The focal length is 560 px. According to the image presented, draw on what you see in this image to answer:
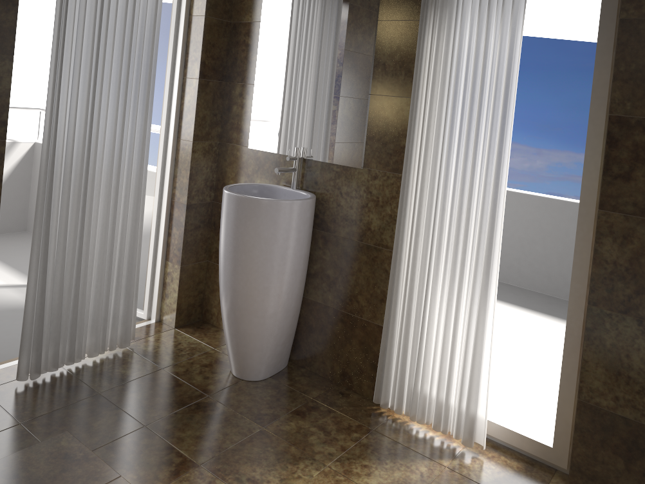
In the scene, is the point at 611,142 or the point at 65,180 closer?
the point at 611,142

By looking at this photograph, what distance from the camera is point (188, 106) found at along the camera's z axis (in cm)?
309

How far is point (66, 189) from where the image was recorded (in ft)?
8.33

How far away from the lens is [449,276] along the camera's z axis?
96.8 inches

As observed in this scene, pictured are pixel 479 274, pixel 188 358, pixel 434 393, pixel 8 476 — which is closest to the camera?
pixel 8 476

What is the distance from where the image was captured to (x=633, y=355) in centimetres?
212

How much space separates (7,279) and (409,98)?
119 inches

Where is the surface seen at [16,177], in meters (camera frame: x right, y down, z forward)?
(-2.64, -0.55, 4.81)

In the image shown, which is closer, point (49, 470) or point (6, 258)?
point (49, 470)

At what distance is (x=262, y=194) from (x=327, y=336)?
30.8 inches

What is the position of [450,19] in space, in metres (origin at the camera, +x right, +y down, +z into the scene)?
(0.56, -0.94, 2.26)

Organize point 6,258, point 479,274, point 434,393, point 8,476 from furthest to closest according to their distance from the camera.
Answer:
point 6,258 → point 434,393 → point 479,274 → point 8,476

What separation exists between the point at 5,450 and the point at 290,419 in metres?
1.08

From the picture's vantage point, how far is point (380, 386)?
2738 millimetres

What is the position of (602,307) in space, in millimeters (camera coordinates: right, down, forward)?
(1031, 232, 2152)

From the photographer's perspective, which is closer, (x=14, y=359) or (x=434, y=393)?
(x=434, y=393)

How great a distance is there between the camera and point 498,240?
2.34m

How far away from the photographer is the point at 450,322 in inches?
98.0

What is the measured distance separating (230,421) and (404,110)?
1.53 meters

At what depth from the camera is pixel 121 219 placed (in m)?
2.86

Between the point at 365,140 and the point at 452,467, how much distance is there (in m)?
1.39

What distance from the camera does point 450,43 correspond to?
2.30m

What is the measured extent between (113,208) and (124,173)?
7.2 inches
